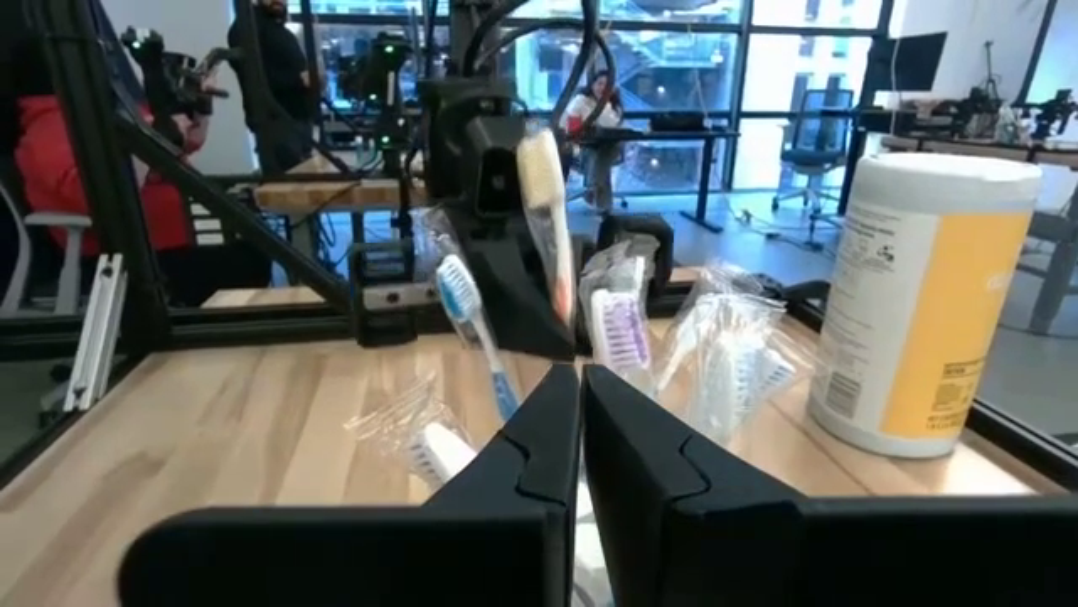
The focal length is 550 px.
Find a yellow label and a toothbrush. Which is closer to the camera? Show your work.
Yellow label: at (979, 238), depth ≈ 34.6 cm
Toothbrush: at (458, 289), depth ≈ 27.0 cm
Compare the depths: 27.0 < 34.6
Answer: toothbrush
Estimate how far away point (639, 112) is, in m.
4.394
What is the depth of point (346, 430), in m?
0.441
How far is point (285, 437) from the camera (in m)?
0.430
